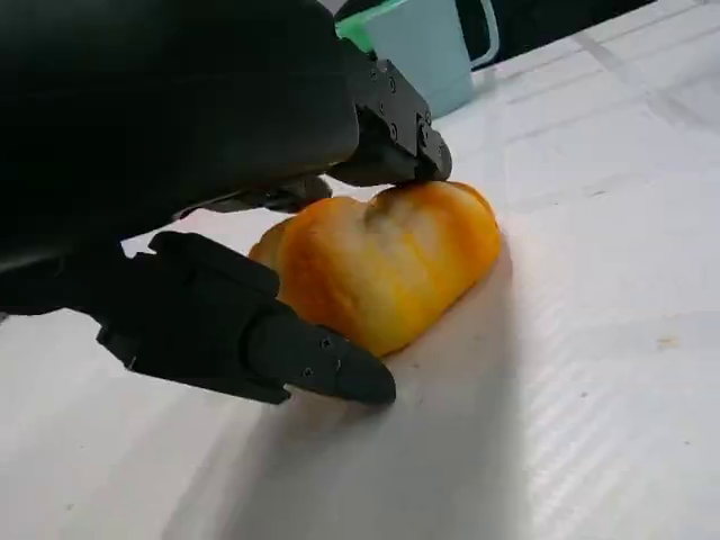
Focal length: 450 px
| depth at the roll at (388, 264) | 6 in. |
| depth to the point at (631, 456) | 4 in. |
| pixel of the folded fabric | Not in the image. |
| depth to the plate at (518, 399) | Not in view. |
